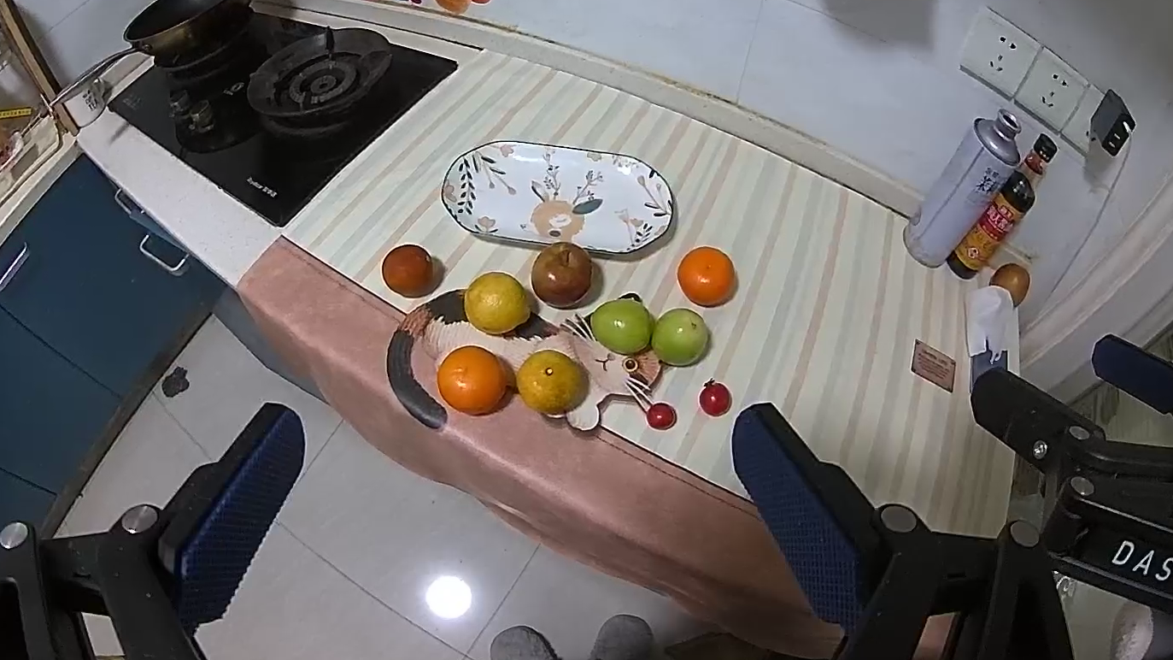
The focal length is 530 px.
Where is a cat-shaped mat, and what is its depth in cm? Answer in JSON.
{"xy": [601, 361], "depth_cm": 52.3}
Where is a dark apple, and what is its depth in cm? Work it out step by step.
Location: (562, 273)
Endpoints: (556, 308), (566, 244)
Size in pixels = sqrt((566 - 556)^2 + (308 - 244)^2) = 65 px
Physical size: about 6.6 cm
Distance from the camera = focal length * physical size / size in pixels = 530 * 6.6 / 65 = 53.8 cm
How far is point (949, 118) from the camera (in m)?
0.489
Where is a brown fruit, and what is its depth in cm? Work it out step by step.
Location: (409, 268)
Endpoints: (387, 253), (434, 290)
Size in pixels = sqrt((434 - 387)^2 + (290 - 253)^2) = 60 px
Physical size: about 6.5 cm
Distance from the camera = focal length * physical size / size in pixels = 530 * 6.5 / 60 = 57.4 cm
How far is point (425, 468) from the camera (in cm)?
62.9
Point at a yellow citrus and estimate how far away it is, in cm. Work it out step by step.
Location: (497, 303)
Endpoints: (474, 279), (517, 328)
Size in pixels = sqrt((517 - 474)^2 + (328 - 279)^2) = 65 px
Physical size: about 6.4 cm
Distance from the camera = focal length * physical size / size in pixels = 530 * 6.4 / 65 = 52.2 cm
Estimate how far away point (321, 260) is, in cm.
61.2
